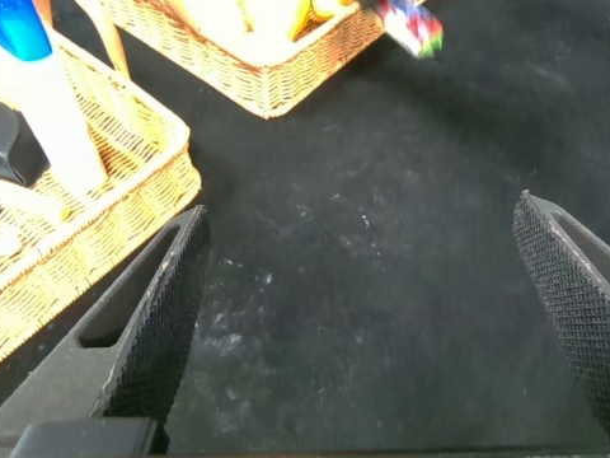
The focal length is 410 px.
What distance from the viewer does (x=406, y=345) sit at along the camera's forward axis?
31.2cm

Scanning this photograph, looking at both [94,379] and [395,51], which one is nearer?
[94,379]

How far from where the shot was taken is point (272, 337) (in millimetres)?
314

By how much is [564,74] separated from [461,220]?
27.7cm

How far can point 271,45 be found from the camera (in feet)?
1.399

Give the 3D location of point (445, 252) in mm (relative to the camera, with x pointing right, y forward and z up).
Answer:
(124, 354, -21)

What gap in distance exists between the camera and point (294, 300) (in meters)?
0.330

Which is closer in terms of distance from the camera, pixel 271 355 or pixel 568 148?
pixel 271 355

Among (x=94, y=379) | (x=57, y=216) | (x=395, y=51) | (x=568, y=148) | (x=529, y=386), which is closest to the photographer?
(x=94, y=379)

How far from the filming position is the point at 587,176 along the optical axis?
400 mm

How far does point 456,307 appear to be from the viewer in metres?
0.328

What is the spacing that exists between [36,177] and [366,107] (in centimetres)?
32.6

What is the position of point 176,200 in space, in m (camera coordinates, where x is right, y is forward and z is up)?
(-0.111, 0.364, 0.025)

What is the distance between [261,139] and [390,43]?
0.740 ft

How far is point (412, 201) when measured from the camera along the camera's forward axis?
0.382 meters

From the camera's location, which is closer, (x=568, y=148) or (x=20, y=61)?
(x=20, y=61)

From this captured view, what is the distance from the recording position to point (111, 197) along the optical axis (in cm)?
30.0

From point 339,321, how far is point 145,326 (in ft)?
0.840

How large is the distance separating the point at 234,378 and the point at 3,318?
16.0 cm

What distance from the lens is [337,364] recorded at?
30.5 cm

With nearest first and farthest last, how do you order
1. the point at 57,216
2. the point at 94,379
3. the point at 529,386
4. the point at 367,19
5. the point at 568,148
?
the point at 94,379 < the point at 529,386 < the point at 57,216 < the point at 568,148 < the point at 367,19

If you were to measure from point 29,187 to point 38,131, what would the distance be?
0.239 ft

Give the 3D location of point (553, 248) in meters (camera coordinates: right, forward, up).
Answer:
(0.062, 0.099, -0.005)
